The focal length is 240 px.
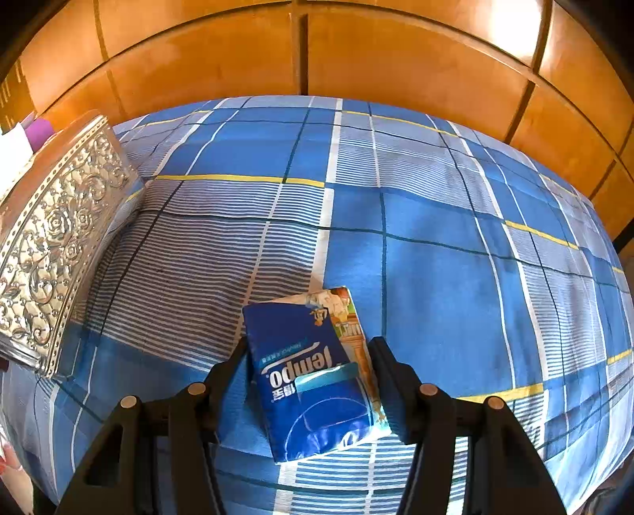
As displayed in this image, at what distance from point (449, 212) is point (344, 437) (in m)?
0.18

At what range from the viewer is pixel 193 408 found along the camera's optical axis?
0.06m

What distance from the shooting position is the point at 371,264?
15.0 cm

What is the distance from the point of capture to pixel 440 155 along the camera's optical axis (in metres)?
0.22

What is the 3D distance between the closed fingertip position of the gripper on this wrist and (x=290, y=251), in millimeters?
59

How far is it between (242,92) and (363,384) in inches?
17.29

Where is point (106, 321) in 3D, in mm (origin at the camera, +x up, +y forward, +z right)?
(-30, 116, -135)

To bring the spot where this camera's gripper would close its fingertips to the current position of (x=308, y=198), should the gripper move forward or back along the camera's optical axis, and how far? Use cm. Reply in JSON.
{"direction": "forward", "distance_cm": 4.8}

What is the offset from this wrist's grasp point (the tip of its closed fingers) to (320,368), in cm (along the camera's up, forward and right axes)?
(0.0, -3.7, 0.2)

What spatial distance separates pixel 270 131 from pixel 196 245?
0.16 metres

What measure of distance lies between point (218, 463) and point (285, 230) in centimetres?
14.6

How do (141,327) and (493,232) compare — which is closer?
(141,327)

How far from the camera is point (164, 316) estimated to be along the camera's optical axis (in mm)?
125

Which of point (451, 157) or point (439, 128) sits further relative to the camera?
point (439, 128)

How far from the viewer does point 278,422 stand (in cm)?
8.1

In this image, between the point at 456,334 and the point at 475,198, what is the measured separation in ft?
0.48

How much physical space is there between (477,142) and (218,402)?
16.04 inches

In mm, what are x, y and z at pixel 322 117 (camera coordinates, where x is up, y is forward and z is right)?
(191, 248, 13)

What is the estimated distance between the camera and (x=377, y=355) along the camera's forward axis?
94mm

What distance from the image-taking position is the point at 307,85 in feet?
0.99

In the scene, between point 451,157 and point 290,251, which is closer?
point 290,251

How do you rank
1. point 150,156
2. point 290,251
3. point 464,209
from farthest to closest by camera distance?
point 150,156 → point 464,209 → point 290,251

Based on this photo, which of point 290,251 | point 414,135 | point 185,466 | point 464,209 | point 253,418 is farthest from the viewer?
point 414,135

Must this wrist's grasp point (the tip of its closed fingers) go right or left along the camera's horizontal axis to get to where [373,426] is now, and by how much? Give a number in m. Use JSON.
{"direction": "right", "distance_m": 0.023}

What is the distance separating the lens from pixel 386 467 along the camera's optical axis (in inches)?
3.51

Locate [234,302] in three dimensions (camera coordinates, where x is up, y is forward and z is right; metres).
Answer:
(-0.015, 0.134, -0.044)

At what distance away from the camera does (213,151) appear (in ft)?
0.69
